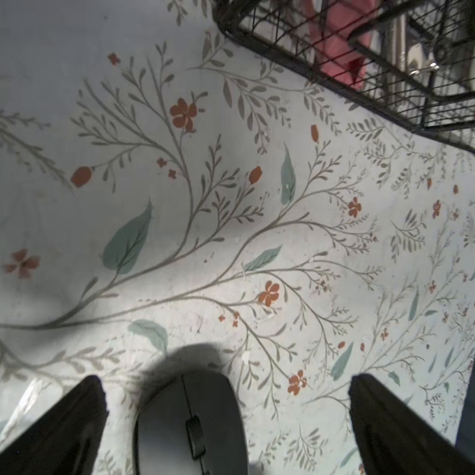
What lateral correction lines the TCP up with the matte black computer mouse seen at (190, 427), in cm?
Should be 1.6 cm left.
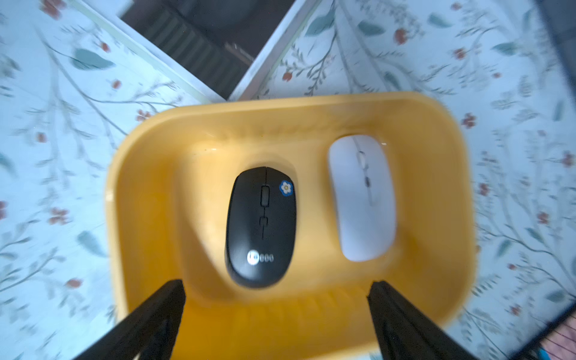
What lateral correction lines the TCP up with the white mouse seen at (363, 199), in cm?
Should be 7.3 cm right.
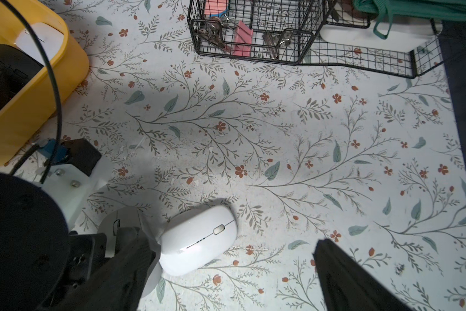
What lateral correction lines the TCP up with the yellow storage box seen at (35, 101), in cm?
Should be 28.5 cm left.
